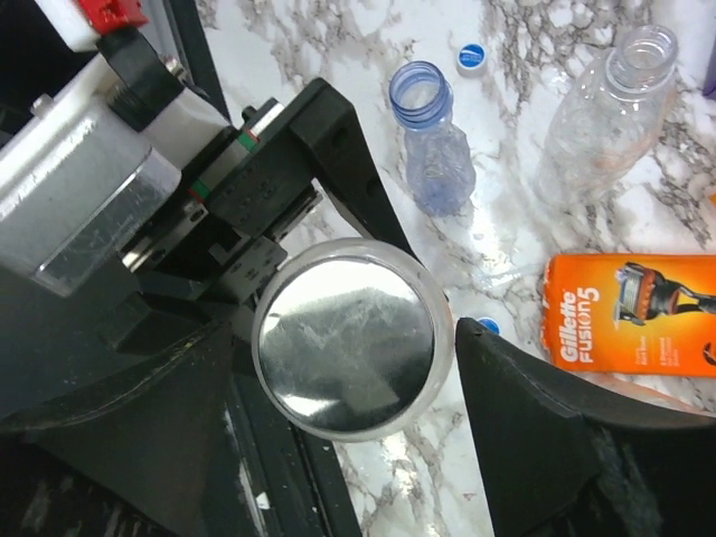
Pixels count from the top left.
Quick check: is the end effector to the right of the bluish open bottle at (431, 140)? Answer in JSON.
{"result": false}

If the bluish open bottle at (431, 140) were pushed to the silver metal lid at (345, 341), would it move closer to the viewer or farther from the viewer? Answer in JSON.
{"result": "closer"}

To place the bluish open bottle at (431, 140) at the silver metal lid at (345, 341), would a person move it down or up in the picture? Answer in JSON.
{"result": "down"}

